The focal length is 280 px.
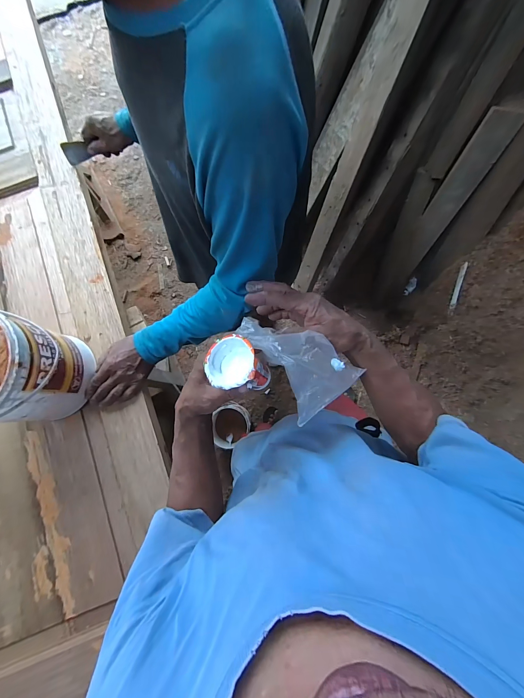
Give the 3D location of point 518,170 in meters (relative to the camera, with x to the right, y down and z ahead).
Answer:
(0.821, -0.572, 0.912)

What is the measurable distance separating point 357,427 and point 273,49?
0.519m

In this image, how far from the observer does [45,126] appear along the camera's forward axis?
2.374ft

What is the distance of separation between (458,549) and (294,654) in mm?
134

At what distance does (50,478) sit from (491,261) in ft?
5.468

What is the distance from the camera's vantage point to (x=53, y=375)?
486 mm

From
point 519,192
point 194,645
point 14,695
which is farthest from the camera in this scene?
point 519,192

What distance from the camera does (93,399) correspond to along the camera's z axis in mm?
579

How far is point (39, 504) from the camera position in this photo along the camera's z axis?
554 mm

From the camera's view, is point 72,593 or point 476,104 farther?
point 476,104

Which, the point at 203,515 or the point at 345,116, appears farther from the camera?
the point at 345,116

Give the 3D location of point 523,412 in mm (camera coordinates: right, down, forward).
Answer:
(1314, 322, 1431)

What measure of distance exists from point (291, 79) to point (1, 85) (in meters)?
1.009

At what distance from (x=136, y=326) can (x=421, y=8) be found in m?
0.998

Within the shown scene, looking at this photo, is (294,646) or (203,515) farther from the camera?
(203,515)

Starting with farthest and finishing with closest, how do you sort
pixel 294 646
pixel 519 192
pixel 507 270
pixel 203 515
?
pixel 507 270
pixel 519 192
pixel 203 515
pixel 294 646

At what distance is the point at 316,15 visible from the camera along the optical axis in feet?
2.795

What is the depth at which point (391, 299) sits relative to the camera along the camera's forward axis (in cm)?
145.2

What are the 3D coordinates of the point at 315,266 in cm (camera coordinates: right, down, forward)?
(24.4, -38.0, 130.7)

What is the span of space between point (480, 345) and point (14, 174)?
186.4 centimetres

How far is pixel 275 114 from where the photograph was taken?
0.253 meters

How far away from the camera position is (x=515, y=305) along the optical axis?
1.250 m

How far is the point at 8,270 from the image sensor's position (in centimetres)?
66.3
